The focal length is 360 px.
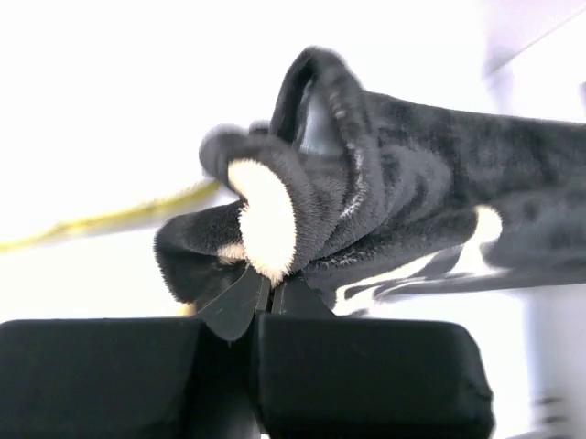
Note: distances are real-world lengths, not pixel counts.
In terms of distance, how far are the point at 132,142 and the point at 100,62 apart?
4.56 inches

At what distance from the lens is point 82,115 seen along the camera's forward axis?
437mm

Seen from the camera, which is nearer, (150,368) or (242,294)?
(150,368)

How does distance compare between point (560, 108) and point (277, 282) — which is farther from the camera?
point (560, 108)

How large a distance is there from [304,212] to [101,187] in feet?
1.26

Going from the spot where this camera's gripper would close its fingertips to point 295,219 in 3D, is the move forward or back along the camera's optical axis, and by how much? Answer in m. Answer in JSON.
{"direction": "back", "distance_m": 0.036}

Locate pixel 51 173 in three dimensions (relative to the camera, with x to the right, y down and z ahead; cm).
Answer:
(-27.4, -5.6, 40.4)

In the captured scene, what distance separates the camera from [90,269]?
392mm

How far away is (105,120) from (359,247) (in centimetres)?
41.9

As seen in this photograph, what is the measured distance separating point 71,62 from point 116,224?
218mm

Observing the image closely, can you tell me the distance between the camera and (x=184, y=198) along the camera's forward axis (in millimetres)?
450

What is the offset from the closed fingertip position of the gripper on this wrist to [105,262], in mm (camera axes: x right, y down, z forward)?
(-203, 28, 250)

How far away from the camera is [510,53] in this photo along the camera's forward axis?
0.71m

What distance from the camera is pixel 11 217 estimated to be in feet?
1.24

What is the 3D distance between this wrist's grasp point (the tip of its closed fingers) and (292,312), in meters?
0.06

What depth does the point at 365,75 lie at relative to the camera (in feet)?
2.17

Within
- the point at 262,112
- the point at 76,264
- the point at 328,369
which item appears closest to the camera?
the point at 328,369

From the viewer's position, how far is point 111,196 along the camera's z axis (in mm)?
421

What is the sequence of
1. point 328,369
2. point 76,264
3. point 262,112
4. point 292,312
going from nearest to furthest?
point 328,369 → point 292,312 → point 76,264 → point 262,112

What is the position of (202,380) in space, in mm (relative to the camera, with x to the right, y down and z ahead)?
(-12, 21, 48)

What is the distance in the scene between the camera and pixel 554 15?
62.5 cm

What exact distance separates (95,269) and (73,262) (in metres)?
0.02

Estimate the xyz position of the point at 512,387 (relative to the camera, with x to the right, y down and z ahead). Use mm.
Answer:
(368, 276, 596)

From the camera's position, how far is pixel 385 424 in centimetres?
2.9

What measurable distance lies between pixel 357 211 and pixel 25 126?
1.454ft

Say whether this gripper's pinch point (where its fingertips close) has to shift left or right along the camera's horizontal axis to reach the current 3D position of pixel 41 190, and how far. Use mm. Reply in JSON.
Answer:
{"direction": "left", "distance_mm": 272}

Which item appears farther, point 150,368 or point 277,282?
point 277,282
